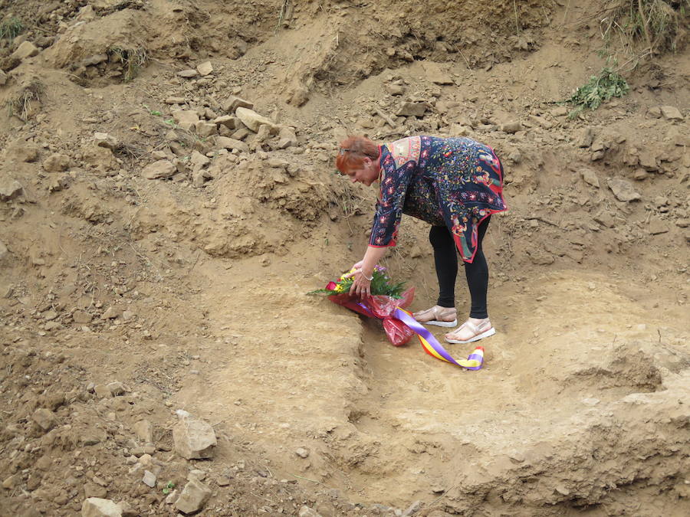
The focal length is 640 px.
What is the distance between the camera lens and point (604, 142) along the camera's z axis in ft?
18.2

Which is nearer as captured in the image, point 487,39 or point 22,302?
point 22,302

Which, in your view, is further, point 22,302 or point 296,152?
point 296,152

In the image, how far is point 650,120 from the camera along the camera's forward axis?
5.76 meters

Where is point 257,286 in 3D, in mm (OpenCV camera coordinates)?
(-583, 188, 4273)

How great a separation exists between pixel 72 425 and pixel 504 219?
373 cm

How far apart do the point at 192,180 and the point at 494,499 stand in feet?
10.2

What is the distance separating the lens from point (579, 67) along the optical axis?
626 centimetres

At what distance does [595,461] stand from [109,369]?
93.6 inches

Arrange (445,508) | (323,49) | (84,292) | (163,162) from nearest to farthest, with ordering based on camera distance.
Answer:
(445,508) → (84,292) → (163,162) → (323,49)

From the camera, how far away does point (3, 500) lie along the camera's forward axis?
2400 mm

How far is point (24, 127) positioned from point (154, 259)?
5.30ft

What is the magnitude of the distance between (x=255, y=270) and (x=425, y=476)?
1981 mm

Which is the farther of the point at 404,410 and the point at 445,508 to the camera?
the point at 404,410

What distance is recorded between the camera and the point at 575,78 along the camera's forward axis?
6203 millimetres

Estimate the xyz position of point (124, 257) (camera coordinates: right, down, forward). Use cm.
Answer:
(-145, -1, 423)

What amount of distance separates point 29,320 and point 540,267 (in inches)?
143

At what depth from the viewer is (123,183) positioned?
15.2 ft

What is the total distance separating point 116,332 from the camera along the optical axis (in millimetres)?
3699

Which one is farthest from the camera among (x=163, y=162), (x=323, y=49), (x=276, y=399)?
(x=323, y=49)

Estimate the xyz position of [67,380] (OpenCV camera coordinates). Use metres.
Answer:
(-1.31, 0.58, 3.05)

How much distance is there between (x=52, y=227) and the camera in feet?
13.8

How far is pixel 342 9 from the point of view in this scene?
19.9 ft
